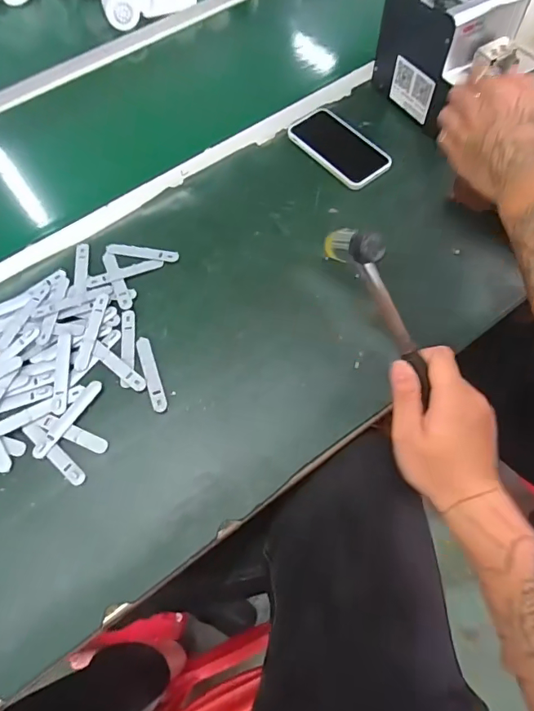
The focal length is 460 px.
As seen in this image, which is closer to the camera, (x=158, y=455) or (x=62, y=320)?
(x=158, y=455)

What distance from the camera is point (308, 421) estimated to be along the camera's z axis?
0.470 m

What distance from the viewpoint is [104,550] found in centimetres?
41.7

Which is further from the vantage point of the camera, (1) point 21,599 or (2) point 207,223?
(2) point 207,223

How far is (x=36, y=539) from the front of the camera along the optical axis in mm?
428

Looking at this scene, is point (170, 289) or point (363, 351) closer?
point (363, 351)

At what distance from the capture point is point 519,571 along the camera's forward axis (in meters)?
0.329

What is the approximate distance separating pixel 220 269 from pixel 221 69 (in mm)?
748

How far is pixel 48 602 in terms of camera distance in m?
0.399

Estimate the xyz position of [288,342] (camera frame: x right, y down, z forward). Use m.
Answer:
(0.024, -0.015, 0.514)

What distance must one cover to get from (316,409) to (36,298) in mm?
355

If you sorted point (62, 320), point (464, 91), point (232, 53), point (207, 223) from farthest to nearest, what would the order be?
point (232, 53), point (207, 223), point (62, 320), point (464, 91)

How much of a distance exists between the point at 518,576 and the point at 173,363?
36.8cm

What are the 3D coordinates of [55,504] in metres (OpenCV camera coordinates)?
(-0.206, 0.145, 0.442)

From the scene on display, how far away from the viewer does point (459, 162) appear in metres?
0.470

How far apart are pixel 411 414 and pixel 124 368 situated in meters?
0.307

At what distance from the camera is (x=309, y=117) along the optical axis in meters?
0.663

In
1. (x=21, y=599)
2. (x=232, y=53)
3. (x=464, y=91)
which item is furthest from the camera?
(x=232, y=53)

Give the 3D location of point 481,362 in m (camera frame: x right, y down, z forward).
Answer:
(0.303, 0.010, 0.642)

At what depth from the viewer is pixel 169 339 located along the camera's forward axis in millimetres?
520

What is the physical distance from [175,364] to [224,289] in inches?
4.58

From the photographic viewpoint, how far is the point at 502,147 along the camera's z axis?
432 millimetres

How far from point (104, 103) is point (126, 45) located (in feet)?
0.683
